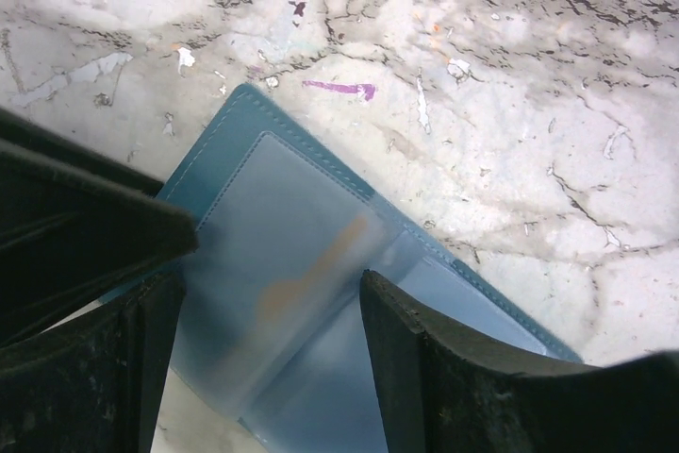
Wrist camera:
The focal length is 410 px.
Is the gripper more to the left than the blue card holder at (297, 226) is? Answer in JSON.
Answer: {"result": true}
